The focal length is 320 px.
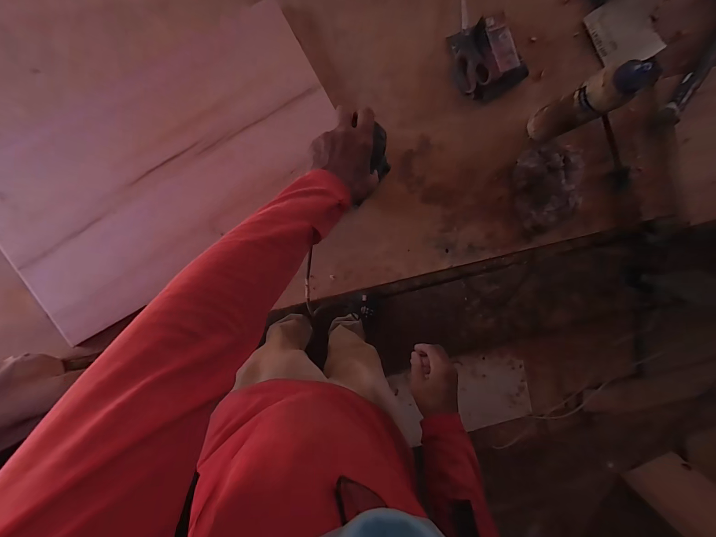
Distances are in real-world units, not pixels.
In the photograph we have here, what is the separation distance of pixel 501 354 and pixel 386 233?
1142 mm

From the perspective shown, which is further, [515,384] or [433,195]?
[515,384]

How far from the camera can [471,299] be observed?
149.5 centimetres

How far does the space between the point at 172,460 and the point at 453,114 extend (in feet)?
2.158

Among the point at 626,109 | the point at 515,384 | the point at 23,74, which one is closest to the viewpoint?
the point at 23,74

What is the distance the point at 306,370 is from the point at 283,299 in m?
0.172

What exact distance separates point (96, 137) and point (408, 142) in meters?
0.549

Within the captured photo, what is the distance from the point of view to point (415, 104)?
0.599m

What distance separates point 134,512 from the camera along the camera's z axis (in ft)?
0.508

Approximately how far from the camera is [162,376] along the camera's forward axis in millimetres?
196

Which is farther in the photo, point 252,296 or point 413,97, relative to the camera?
point 413,97

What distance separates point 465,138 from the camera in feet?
2.038

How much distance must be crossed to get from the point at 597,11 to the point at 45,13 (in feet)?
3.290

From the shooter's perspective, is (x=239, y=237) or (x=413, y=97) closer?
(x=239, y=237)

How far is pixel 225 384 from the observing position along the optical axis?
0.235m

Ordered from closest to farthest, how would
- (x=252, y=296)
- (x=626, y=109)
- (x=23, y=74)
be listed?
1. (x=252, y=296)
2. (x=23, y=74)
3. (x=626, y=109)

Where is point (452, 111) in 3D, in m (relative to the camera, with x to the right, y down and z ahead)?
(0.182, -0.301, 0.610)

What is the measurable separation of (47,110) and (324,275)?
21.63 inches

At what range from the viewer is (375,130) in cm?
45.3

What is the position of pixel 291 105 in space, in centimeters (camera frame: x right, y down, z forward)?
(-11.7, -28.7, 55.9)

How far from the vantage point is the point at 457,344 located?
149.5 centimetres

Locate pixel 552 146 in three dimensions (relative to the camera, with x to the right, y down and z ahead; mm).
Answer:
(386, -242, 631)

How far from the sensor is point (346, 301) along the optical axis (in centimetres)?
130.4
